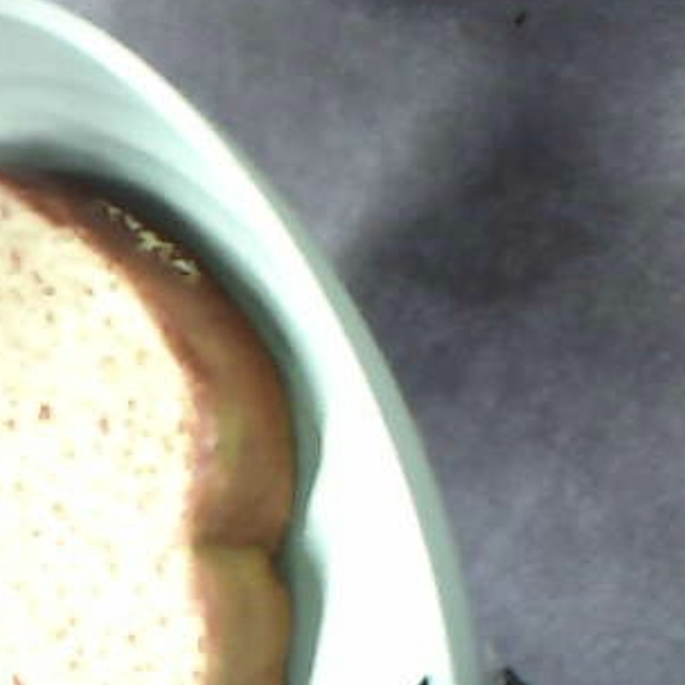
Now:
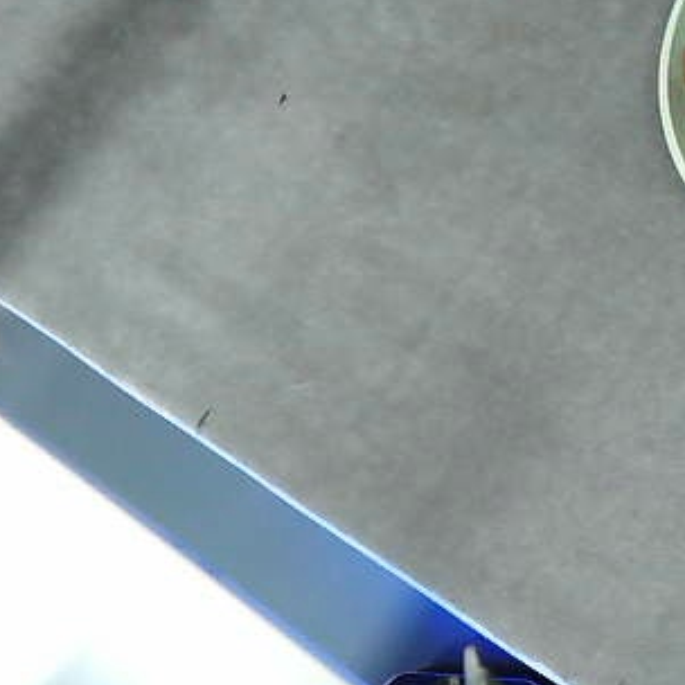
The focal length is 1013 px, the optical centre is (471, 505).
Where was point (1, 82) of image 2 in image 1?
out of view
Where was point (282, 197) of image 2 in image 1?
hidden
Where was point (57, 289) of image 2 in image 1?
out of view
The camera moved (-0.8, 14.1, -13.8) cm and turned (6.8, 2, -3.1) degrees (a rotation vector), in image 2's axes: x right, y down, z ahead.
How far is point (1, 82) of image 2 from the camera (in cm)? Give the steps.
Same point in image 1: out of view, so can't triangulate
Depth by eye: about 55.0 cm
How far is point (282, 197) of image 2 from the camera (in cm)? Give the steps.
Same point in image 1: hidden, so can't triangulate
Depth by eye: about 45.5 cm
